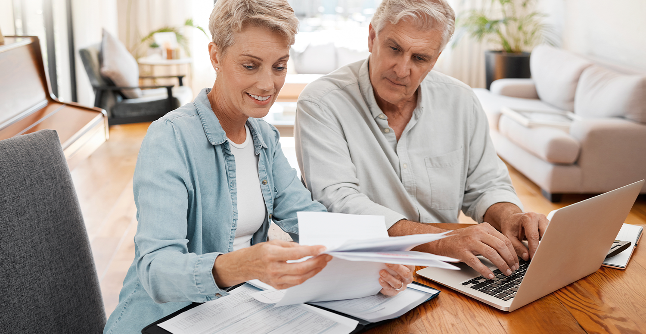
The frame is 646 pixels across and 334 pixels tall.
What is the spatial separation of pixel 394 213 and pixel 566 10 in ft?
17.4

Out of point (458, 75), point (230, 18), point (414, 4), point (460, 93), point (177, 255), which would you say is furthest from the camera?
point (458, 75)

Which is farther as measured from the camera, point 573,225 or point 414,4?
point 414,4

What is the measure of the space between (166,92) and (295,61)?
171 centimetres

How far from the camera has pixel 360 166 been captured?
1.45m

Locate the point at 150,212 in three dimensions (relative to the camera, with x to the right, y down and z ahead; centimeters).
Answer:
(-31, 8, 86)

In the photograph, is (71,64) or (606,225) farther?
(71,64)

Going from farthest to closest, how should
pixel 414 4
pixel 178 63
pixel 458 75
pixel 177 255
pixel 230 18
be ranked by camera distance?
1. pixel 458 75
2. pixel 178 63
3. pixel 414 4
4. pixel 230 18
5. pixel 177 255

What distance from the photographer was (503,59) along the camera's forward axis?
18.1 feet

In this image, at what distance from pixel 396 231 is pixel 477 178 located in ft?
1.50

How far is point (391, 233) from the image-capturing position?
48.6 inches

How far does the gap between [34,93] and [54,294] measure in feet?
5.69

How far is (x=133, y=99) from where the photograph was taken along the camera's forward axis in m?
4.89

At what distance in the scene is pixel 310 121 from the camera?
1.42m

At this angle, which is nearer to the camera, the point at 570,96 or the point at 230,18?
the point at 230,18

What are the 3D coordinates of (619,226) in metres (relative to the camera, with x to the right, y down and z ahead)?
(0.61, 0.12, 1.01)

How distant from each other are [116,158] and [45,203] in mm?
3598

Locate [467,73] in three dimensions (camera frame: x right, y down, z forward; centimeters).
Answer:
(199, -128, 670)

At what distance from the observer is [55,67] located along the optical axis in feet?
18.2

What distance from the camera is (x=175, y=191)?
2.98 ft

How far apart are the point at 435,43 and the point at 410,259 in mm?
877

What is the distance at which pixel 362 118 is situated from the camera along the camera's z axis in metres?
1.47

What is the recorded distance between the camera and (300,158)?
1.48 metres
